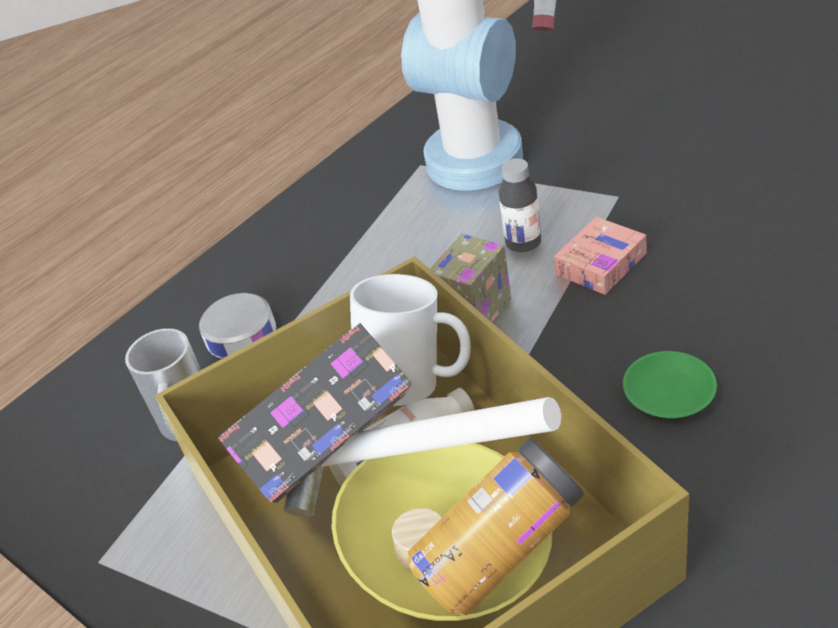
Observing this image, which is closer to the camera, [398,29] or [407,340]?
[407,340]

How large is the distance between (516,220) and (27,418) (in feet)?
2.003

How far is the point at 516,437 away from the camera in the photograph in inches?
38.77

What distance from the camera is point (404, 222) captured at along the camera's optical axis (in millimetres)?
1285

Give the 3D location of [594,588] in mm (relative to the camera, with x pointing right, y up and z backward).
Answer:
(135, -212, -759)

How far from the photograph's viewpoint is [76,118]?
3.418 metres

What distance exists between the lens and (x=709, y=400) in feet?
3.162

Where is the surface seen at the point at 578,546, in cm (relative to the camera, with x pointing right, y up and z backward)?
(14.3, -20.8, -88.1)

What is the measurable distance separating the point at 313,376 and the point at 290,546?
20.8cm

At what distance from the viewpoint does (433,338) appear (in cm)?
95.7

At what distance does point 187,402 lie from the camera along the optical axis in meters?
0.962

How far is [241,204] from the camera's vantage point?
286.2cm

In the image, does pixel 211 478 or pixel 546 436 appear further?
pixel 546 436

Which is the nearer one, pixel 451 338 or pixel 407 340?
pixel 407 340

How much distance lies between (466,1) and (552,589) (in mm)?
723

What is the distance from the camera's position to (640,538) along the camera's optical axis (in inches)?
29.86

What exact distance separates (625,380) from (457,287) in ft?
0.668
